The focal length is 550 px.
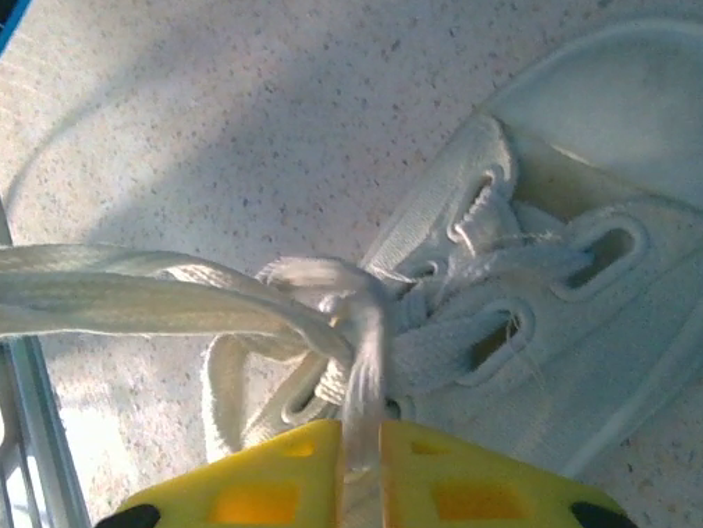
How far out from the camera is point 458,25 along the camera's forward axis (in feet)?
0.719

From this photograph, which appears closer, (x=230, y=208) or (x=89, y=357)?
(x=230, y=208)

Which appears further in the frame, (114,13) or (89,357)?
(114,13)

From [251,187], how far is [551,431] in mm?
197

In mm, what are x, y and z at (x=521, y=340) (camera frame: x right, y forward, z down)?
(38, 122, 17)

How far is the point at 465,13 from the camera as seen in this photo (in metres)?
0.218

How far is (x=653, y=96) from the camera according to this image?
0.129 metres

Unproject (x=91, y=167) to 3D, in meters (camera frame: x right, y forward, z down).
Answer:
(-0.180, 0.373, -0.066)

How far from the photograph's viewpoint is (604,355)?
0.389 ft

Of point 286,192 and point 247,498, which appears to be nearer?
point 247,498

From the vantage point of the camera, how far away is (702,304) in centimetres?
11.8

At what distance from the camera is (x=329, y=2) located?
0.869 feet

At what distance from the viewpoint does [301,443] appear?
0.269 feet

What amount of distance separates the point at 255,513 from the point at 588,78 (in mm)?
128

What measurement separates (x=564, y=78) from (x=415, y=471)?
11.5 cm

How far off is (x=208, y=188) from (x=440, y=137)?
139 millimetres

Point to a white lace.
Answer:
(366, 348)

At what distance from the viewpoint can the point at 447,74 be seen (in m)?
0.219
